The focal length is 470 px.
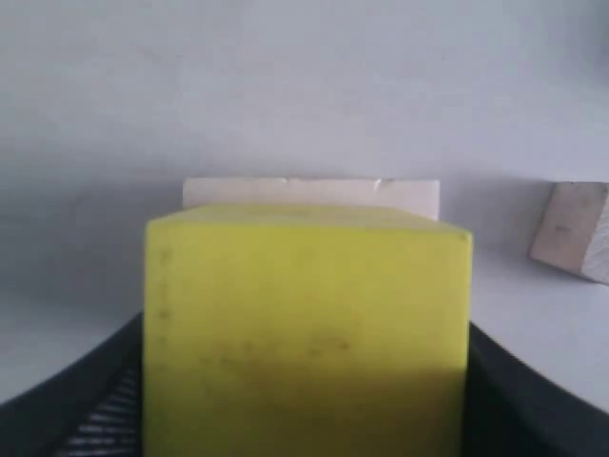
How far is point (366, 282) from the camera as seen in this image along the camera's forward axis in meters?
0.08

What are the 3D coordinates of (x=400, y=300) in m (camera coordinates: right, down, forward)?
(0.017, 0.016, 0.081)

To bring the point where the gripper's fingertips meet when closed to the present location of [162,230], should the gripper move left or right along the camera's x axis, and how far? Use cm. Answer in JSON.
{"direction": "left", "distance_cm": 2.5}

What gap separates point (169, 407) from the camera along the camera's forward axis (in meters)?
0.08

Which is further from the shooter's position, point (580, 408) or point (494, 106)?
point (494, 106)

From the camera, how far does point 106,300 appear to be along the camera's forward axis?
0.22 meters

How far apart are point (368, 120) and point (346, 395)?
162mm

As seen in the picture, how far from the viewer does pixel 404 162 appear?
220 mm

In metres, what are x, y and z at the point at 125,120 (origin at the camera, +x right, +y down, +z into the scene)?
(-0.081, -0.040, 0.217)

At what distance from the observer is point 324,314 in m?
0.08

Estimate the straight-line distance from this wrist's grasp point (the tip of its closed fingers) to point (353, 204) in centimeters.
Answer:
4.4

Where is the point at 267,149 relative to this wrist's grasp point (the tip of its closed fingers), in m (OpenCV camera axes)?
(-0.018, -0.059, 0.099)

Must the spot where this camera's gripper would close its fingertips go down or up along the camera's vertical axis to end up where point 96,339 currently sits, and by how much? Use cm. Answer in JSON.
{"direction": "down", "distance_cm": 3.0}

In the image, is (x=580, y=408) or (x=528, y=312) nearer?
(x=580, y=408)

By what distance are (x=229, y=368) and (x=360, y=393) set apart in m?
0.02

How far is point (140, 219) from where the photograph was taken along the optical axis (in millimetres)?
220

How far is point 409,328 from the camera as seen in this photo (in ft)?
0.27

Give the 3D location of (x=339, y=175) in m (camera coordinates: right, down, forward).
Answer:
(0.017, -0.015, 0.220)

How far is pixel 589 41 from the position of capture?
0.716ft

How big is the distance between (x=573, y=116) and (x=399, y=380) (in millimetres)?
191

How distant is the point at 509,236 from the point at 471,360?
0.510ft

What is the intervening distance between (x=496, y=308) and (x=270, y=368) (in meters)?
0.17

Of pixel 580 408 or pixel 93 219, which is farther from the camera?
pixel 93 219

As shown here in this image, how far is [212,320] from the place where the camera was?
3.17 inches

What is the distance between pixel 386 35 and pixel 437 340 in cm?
17.0
